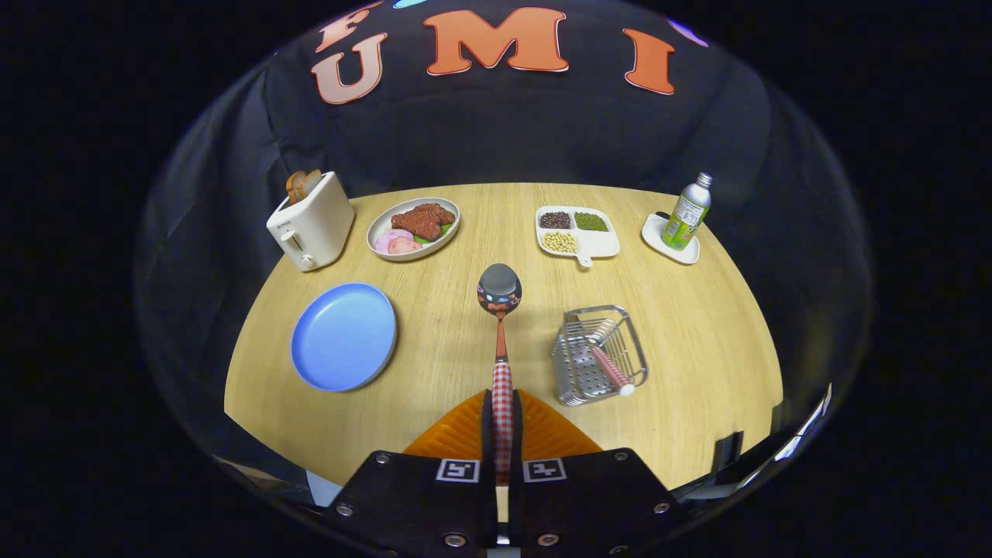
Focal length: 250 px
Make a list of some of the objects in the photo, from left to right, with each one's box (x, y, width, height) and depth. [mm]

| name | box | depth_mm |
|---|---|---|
| white toaster | [267, 171, 87, 100] | 367 |
| blue plate | [290, 283, 106, 108] | 333 |
| oval food plate | [367, 198, 93, 63] | 500 |
| white divided tray | [535, 206, 85, 61] | 423 |
| red checkered handle utensil | [591, 346, 44, 50] | 191 |
| white small tray | [642, 214, 58, 51] | 470 |
| green silver bottle | [661, 173, 51, 78] | 323 |

